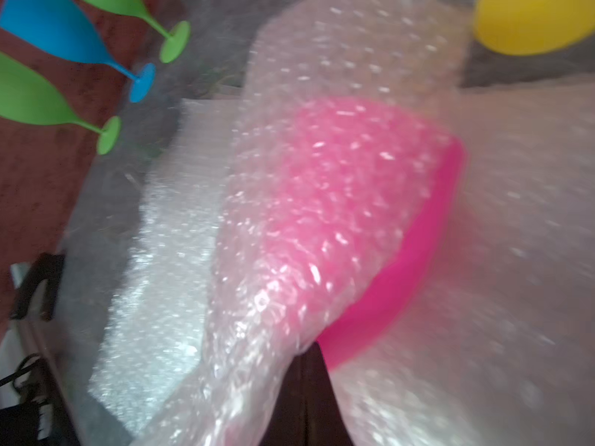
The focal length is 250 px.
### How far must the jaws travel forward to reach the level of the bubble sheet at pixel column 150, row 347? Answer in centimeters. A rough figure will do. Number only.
9

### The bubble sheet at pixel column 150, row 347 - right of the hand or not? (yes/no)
No

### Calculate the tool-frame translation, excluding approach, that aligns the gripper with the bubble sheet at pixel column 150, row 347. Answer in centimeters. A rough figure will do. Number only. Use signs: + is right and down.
[-13, 11]

